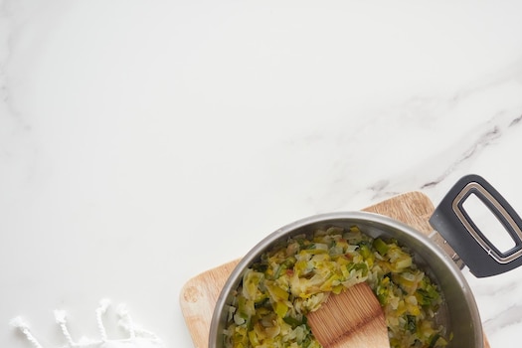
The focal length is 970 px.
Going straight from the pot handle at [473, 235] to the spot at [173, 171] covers 0.288 m.
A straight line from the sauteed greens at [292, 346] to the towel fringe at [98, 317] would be 0.187 m long.
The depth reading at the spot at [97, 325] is 0.896 m.
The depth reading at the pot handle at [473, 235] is 0.794 m.
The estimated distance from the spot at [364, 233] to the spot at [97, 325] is 0.262 m.
